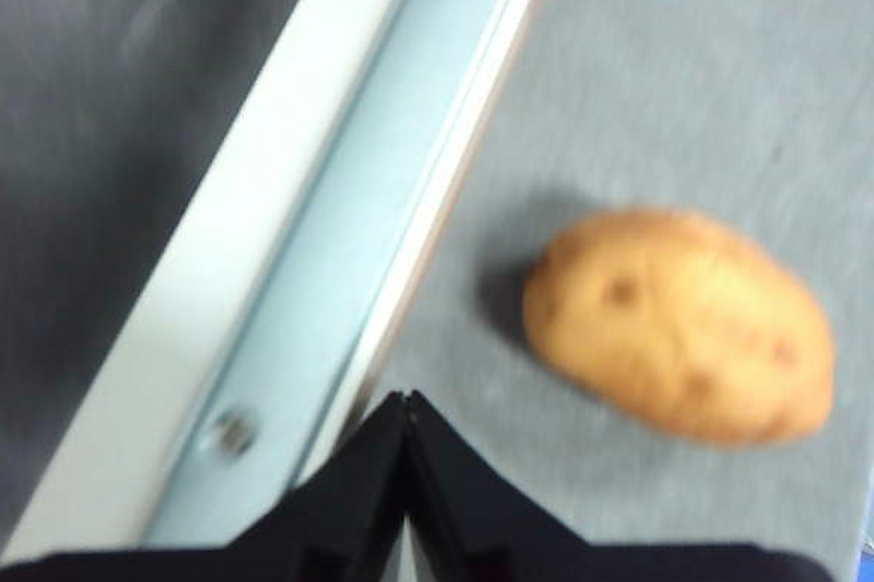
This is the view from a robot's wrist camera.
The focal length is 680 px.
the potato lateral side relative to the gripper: right
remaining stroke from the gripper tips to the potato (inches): 2.7
